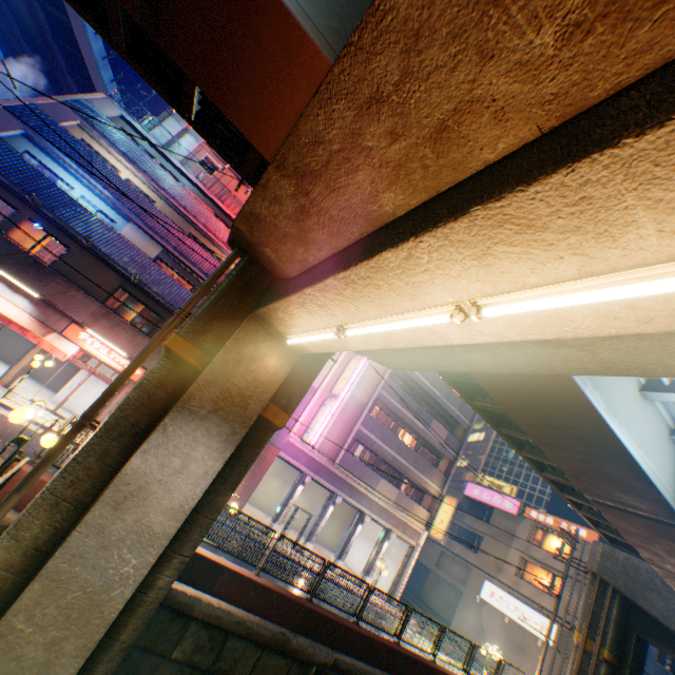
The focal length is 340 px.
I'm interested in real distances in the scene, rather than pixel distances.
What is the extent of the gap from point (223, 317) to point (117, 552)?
15.5 ft

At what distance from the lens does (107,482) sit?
6.32 m

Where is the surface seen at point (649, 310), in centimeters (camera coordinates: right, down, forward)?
(218, -19, 237)

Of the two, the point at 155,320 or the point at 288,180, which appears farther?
the point at 155,320

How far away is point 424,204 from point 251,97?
3.07 metres

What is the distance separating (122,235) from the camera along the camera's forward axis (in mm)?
18203

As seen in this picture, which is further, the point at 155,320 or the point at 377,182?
the point at 155,320

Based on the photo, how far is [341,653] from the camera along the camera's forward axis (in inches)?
435

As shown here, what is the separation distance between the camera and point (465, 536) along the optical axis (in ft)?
115

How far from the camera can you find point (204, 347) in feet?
23.8

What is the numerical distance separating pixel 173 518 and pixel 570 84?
8116mm

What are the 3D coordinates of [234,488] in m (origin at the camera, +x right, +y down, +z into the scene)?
(-2.29, 3.37, 7.52)

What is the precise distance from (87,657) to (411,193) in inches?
346

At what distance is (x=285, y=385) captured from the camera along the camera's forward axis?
8.12 meters

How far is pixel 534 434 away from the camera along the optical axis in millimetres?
8172

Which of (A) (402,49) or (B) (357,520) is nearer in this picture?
(A) (402,49)

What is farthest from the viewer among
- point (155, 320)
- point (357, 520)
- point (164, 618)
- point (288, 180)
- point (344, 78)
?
point (357, 520)

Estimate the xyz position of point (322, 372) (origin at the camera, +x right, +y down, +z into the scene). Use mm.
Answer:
(-1053, 2432, 23234)

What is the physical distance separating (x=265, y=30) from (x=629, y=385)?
851 centimetres

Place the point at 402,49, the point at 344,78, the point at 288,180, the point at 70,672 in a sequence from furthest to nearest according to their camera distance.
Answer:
the point at 70,672
the point at 288,180
the point at 344,78
the point at 402,49

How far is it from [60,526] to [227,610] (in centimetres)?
554

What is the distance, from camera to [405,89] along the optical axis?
2.66 meters

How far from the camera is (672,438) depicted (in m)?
7.50
